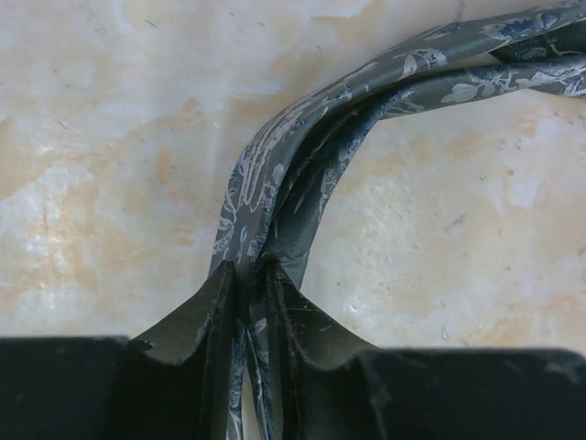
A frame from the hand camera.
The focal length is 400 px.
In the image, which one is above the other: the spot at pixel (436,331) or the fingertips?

The fingertips appear above the spot at pixel (436,331) in the image.

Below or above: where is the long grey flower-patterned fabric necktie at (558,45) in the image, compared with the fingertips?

The long grey flower-patterned fabric necktie at (558,45) appears above the fingertips in the image.

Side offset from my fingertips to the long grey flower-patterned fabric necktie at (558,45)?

11.9 centimetres right.

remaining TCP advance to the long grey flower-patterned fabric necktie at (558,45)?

About 6.7 centimetres along the axis.

